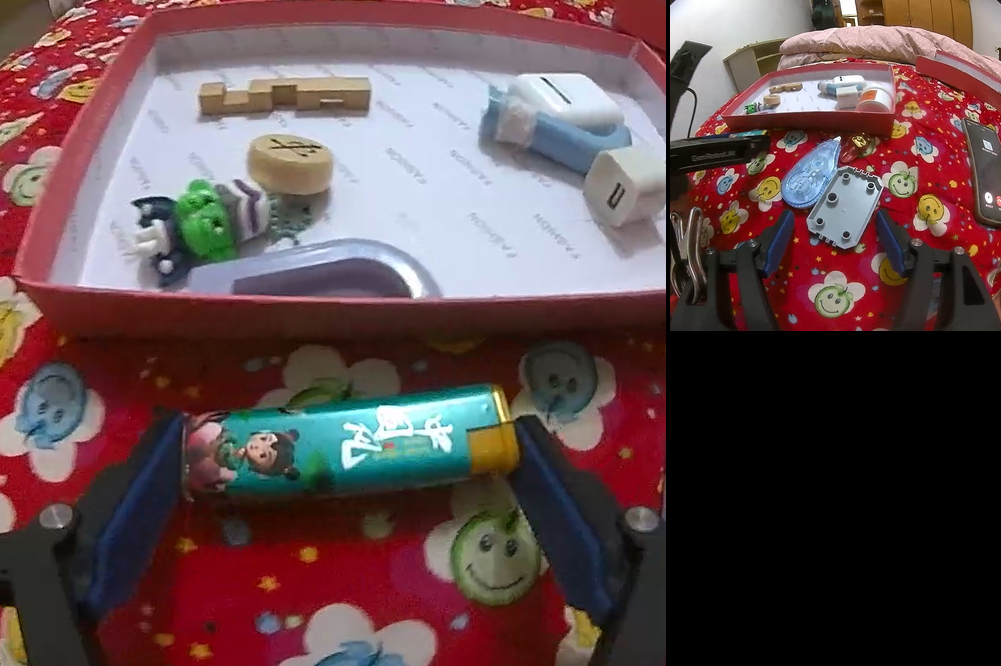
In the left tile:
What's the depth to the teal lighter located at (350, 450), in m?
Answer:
Relative to the camera, the teal lighter located at (350, 450) sits at a depth of 0.106 metres.
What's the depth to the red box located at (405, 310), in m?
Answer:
Relative to the camera, the red box located at (405, 310) sits at a depth of 0.121 metres.
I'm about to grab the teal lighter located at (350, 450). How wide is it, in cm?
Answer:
The teal lighter located at (350, 450) is roughly 2.2 centimetres across.
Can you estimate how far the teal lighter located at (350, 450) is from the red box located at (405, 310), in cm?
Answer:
A straight line from the red box located at (405, 310) to the teal lighter located at (350, 450) would be 3.8 centimetres long.
